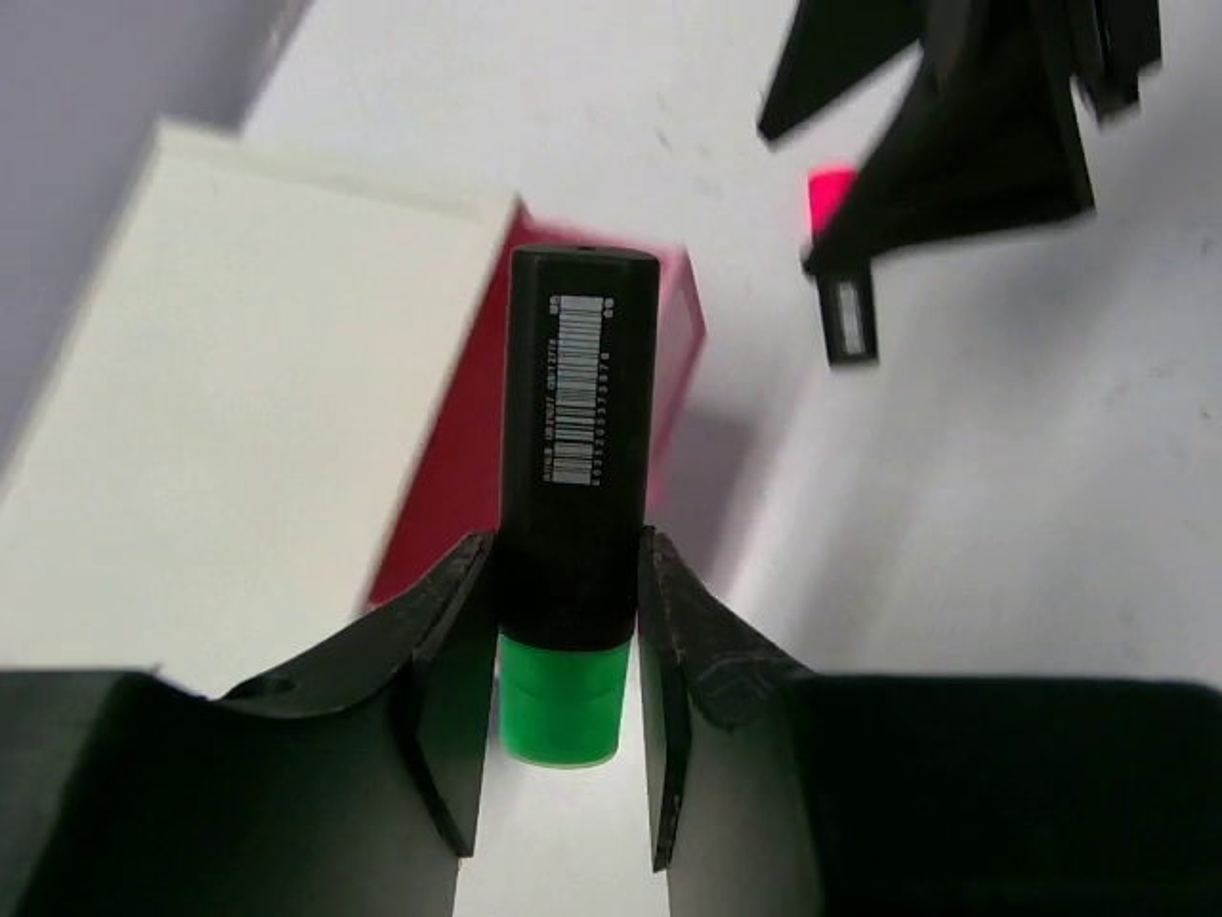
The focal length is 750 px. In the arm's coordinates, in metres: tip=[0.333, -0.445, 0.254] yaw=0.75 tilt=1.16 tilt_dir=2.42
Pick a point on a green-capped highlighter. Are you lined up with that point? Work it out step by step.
Green-capped highlighter: pixel (579, 478)
Where the gripper would land, going straight down: (569, 550)
Offset right in the picture ≈ 0.007 m
Offset up in the picture ≈ 0.008 m
Picture right, in the arm's axes = (cos(yaw), sin(yaw)) = (cos(0.75), sin(0.75)) = (0.732, 0.682)
Picture up, in the arm's axes = (-sin(yaw), cos(yaw)) = (-0.682, 0.732)
Move = offset right × picture right + offset up × picture up = 0.007 × (0.732, 0.682) + 0.008 × (-0.682, 0.732) = (0.000, 0.011) m
Target = tip + move = (0.333, -0.445) + (0.000, 0.011) = (0.333, -0.434) m
Distance to move = √(0.000² + 0.011²) = 0.011 m
Lined up (within 0.02 m)? 0.011 < 0.02, so yes
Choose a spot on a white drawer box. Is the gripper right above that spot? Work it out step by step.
White drawer box: pixel (230, 402)
Where the gripper would land, going straight down: (569, 550)
Offset right in the picture ≈ -0.152 m
Offset up in the picture ≈ 0.070 m
Picture right, in the arm's axes = (cos(yaw), sin(yaw)) = (cos(0.75), sin(0.75)) = (0.732, 0.682)
Picture up, in the arm's axes = (-sin(yaw), cos(yaw)) = (-0.682, 0.732)
Move = offset right × picture right + offset up × picture up = -0.152 × (0.732, 0.682) + 0.070 × (-0.682, 0.732) = (-0.159, -0.052) m
Target = tip + move = (0.333, -0.445) + (-0.159, -0.052) = (0.174, -0.497) m
Distance to move = √((-0.159)² + (-0.052)²) = 0.167 m
Lined up (within 0.02 m)? 0.167 ≥ 0.02, so no
